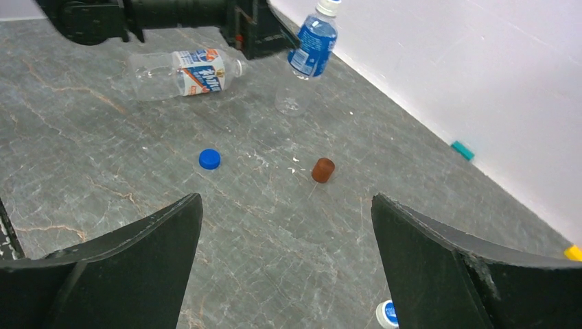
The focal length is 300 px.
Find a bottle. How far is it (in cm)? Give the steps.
Location: (178, 73)
Edge pixels: (130, 78), (245, 69)
Span in pixels = √((245 − 130)² + (78 − 69)²) = 115 px
Real span ≈ 19.3 cm
Distance = focal length × real span / span in pixels = 300 × 19.3 / 115 = 50.3 cm
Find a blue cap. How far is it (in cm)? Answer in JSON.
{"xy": [208, 160], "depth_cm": 42.4}
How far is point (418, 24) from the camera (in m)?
0.630
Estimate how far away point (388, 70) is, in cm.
71.7
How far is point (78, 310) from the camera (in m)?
0.063
